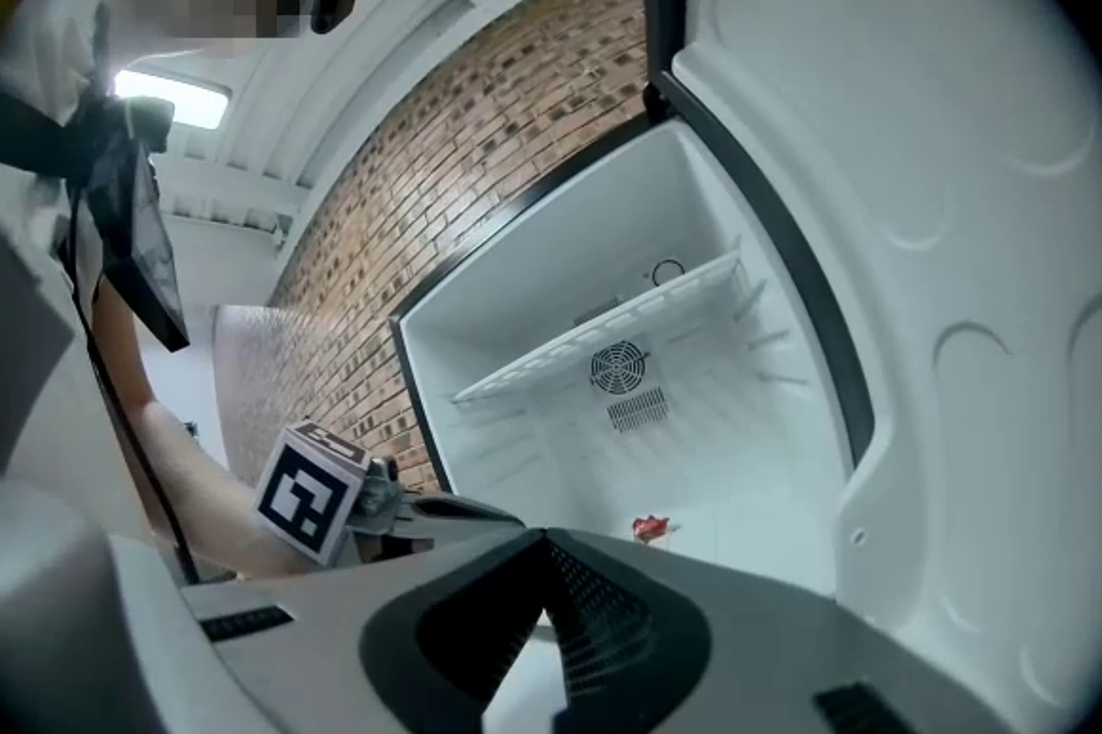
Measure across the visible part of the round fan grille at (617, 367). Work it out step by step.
Real size: about 7.5 cm
Endpoints: (592, 367), (643, 367)
Size in pixels = 643 - 592 = 51 px
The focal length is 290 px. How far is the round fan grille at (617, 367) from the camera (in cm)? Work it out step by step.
Depth = focal length * real size / size in pixels = 290 * 7.5 / 51 = 42.6 cm
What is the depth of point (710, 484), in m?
0.361
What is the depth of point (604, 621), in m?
0.070
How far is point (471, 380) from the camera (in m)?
0.401
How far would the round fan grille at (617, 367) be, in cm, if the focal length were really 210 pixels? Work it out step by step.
Depth = focal length * real size / size in pixels = 210 * 7.5 / 51 = 30.9 cm
